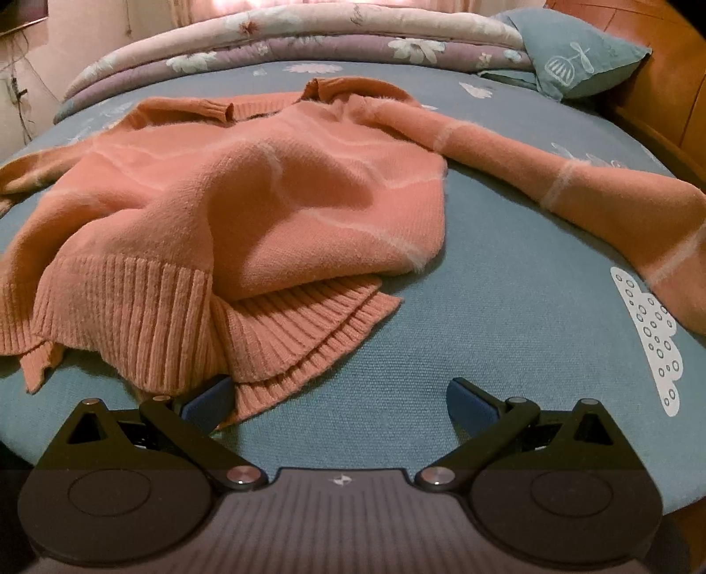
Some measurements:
### Of the bed at column 507, row 318 and the surface at column 542, row 164, which one is farther from the camera?
surface at column 542, row 164

### Determine the additional camera distance of the surface at column 554, row 88 over the surface at column 550, row 399. In inches, please. Roughly is fine. Leave out the unit.
19

### What's the camera depth reading for the ribbed hem at column 308, row 326 (inches)? Roughly is fine. Leave out the unit.
6

### What's the camera's distance to the surface at column 245, row 391 (inches)? Roughly is fine. Leave out the unit.
6

### What is the direct line distance between the bed at column 507, row 318 and the ribbed hem at column 308, row 326 (inches)? Roughly is fine. Leave out the unit.
4

### Give me the direct distance from the surface at column 542, row 164 to the surface at column 349, row 409. In inches, please. Roughly is fine. Leave out the unit.
9

### Which object, the surface at column 458, row 409 or the surface at column 381, row 356, has more distance to the camera?
surface at column 381, row 356

### What's the depth of the surface at column 349, row 409 in this frame (inches)? Roughly is fine. Leave out the unit.
6

